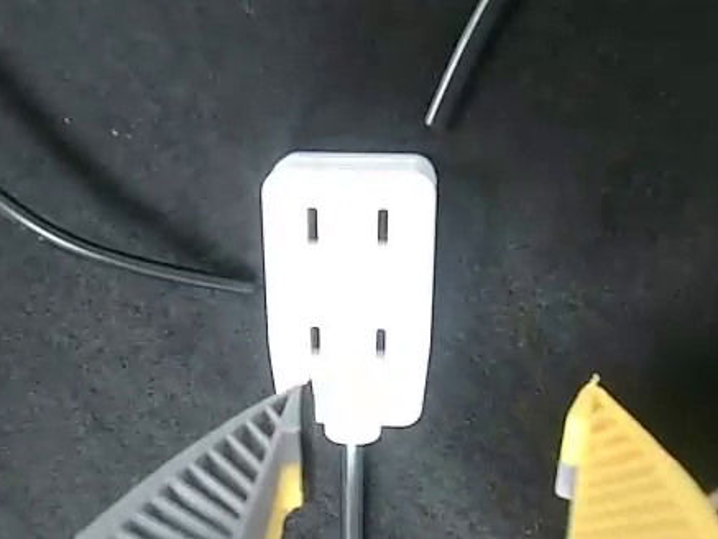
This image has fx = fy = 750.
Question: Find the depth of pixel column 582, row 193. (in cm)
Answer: That's 14.3 cm.

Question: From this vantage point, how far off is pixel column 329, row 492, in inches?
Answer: It's about 6.7 in away.

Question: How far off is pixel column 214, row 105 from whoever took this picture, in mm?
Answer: Close to 143 mm.

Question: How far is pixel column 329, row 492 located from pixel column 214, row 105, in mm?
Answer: Estimated: 89 mm.

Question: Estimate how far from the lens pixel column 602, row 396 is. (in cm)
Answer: Close to 11.8 cm.

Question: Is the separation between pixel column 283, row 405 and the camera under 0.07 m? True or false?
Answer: False

